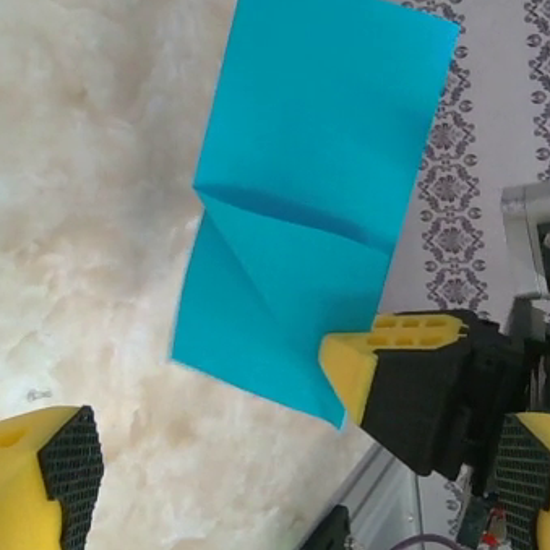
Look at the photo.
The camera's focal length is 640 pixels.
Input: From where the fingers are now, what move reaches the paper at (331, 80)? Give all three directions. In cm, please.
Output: 1.4 cm right, 0.0 cm up and 20.4 cm forward
